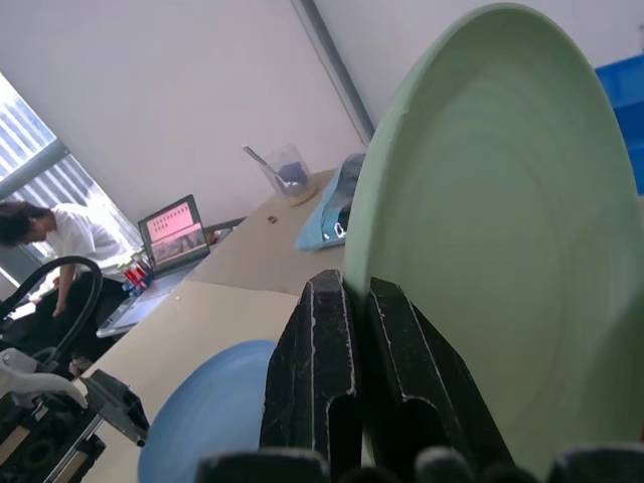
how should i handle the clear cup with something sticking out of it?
keep it upright, grip gently
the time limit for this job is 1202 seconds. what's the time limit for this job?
the time limit is 1202 seconds.
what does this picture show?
a black gripper is holding a pale green plate by its rim above a table with a blue plate on it.
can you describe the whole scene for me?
the view is tilted, with a light green plate held in black gripper jaws in front of a beige table. on the table are a blue plate, a blue packet and a clear cup with a utensil in it. in the background a person in a white top is near an open laptop, by a bright window with blinds.
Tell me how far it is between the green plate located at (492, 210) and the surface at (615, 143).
Roughly 8.6 cm.
